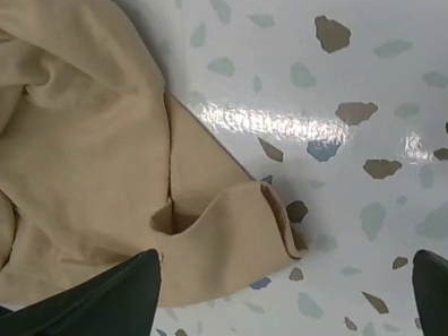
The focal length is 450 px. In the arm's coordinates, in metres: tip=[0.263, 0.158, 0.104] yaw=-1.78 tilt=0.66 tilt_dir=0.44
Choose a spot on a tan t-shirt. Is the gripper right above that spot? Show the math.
Tan t-shirt: pixel (67, 145)
Going straight down, the gripper lands at: (366, 180)
Gap right in the picture ≈ -0.197 m
Gap up in the picture ≈ 0.003 m
Picture right, in the arm's axes = (cos(yaw), sin(yaw)) = (cos(-1.78), sin(-1.78)) = (-0.208, -0.978)
Picture up, in the arm's axes = (-sin(yaw), cos(yaw)) = (0.978, -0.208)
Move = gap right × picture right + gap up × picture up = -0.197 × (-0.208, -0.978) + 0.003 × (0.978, -0.208) = (0.044, 0.192) m
Target = tip + move = (0.263, 0.158) + (0.044, 0.192) = (0.307, 0.350) m
Distance to move = √(0.044² + 0.192²) = 0.197 m
Lined up (within 0.02 m)? 0.197 ≥ 0.02, so no
